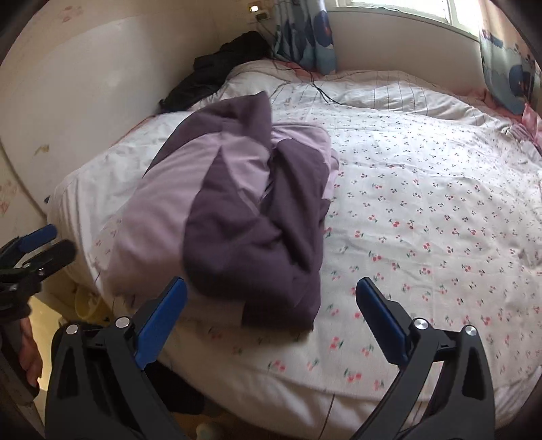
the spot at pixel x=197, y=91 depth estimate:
68.9 cm.
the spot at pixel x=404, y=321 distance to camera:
6.5 cm.
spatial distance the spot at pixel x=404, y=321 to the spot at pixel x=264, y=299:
8.8 cm.
